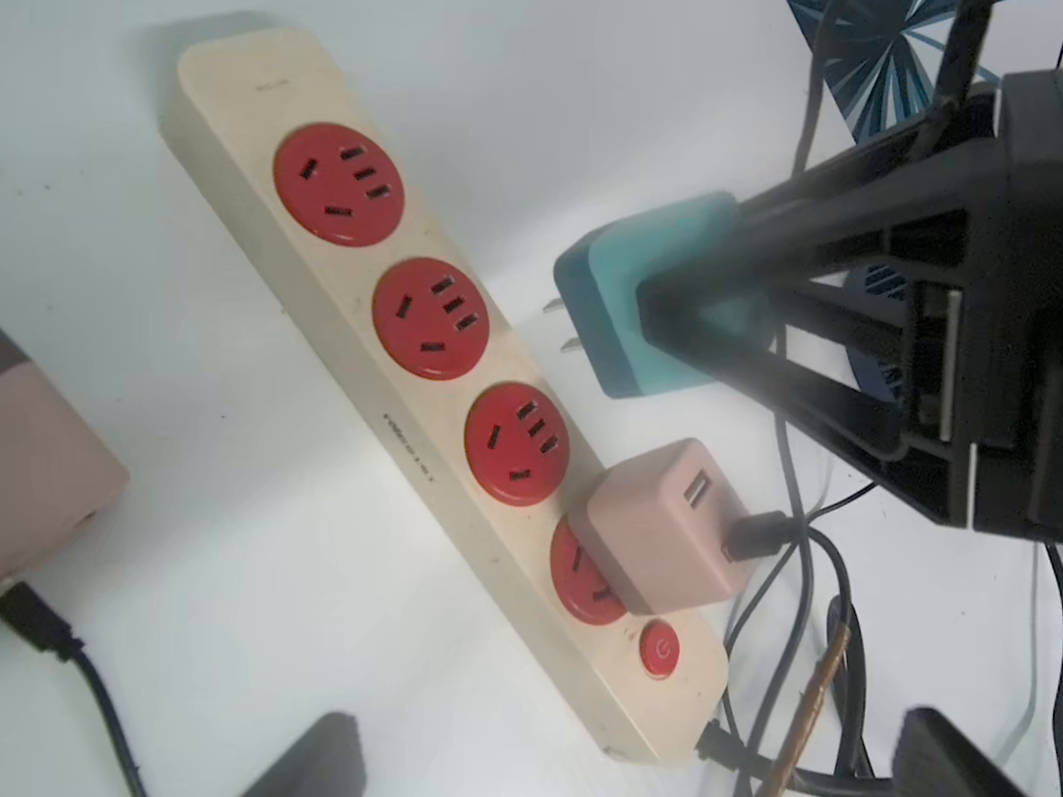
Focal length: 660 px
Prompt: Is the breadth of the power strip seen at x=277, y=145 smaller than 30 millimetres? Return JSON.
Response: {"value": false}

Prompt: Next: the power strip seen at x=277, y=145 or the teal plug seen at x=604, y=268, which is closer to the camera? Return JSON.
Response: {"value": "teal plug"}

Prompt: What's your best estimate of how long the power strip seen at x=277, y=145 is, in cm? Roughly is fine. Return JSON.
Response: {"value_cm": 25}

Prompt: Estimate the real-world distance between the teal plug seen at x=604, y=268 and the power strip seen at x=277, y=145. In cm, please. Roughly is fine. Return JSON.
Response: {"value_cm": 11}

